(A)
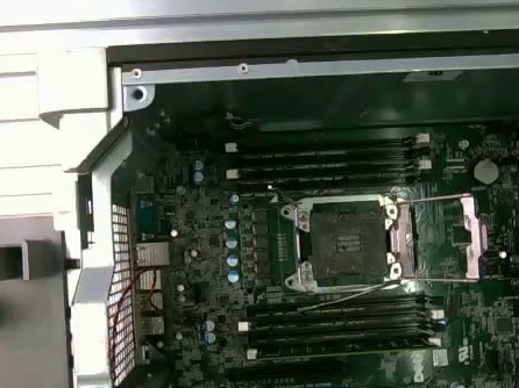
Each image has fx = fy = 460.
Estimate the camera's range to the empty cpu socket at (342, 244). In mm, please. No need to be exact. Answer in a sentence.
The camera is 362 mm from the empty cpu socket at (342, 244).
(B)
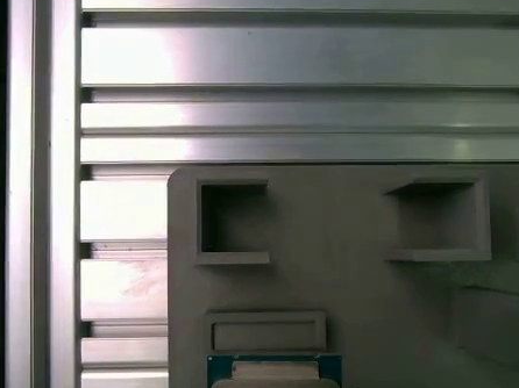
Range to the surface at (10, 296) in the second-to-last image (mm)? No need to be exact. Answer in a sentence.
It's roughly 360 mm from the lens.
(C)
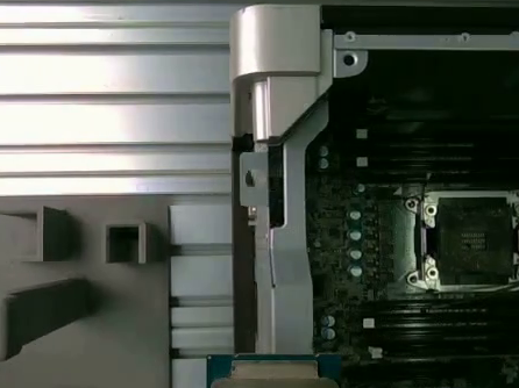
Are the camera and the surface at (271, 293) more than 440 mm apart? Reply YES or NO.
NO
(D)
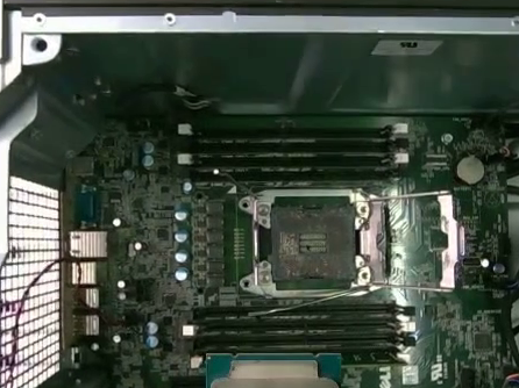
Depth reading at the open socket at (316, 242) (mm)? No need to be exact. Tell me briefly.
Around 324 mm.
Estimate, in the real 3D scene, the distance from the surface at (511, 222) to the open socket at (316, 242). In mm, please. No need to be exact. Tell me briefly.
roughly 153 mm
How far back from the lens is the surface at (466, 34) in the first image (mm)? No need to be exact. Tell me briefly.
227 mm from the camera.
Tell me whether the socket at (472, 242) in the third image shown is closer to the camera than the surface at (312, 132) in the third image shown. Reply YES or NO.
NO
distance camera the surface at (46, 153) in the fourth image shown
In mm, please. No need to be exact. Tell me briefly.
Approximately 235 mm.
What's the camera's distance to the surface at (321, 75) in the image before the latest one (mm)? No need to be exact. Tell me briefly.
201 mm.
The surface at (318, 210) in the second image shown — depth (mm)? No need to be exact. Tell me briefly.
233 mm from the camera.
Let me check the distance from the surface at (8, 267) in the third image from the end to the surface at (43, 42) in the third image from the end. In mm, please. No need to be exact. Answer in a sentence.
It's about 118 mm.
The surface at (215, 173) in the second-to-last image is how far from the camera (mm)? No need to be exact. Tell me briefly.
Depth: 364 mm.
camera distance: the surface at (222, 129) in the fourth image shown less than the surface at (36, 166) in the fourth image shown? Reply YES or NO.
NO
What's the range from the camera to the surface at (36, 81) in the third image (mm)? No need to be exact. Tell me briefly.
Approximately 363 mm.
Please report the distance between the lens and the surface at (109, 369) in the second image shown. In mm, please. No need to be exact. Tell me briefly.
Roughly 225 mm.
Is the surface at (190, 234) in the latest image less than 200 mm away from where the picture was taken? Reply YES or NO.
NO
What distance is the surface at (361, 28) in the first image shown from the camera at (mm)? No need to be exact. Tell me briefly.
Somewhere near 403 mm.
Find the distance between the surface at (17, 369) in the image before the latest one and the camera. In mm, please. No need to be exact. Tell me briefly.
Maybe 332 mm.
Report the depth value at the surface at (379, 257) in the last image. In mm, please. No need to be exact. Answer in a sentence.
The camera is 317 mm from the surface at (379, 257) in the last image.
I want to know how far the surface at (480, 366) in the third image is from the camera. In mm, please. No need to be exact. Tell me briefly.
339 mm or so.
